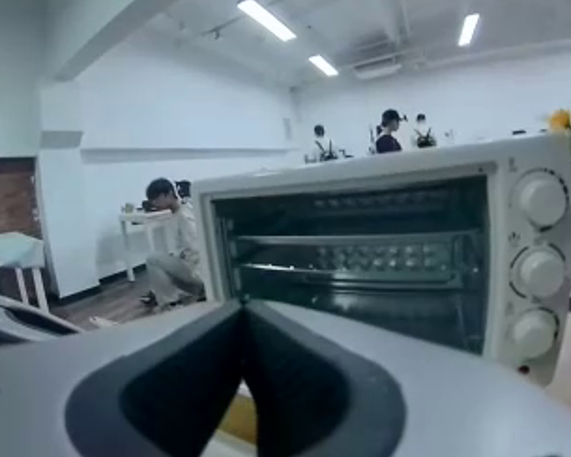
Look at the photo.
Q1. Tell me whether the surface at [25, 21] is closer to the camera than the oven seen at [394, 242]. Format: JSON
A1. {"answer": false}

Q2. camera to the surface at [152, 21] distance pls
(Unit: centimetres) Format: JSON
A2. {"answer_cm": 263.7}

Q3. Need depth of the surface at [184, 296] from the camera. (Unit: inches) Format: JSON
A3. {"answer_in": 84.7}

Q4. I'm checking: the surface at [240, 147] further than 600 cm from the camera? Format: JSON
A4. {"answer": false}

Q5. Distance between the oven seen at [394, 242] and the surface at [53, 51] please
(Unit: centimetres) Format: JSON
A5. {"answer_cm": 298.1}

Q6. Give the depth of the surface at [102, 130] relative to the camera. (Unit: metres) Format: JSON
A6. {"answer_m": 2.487}

